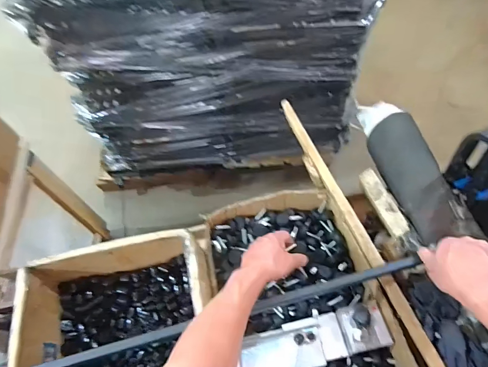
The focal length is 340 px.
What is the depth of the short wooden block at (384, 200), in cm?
74.8
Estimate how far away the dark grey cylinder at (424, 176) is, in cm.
74.9
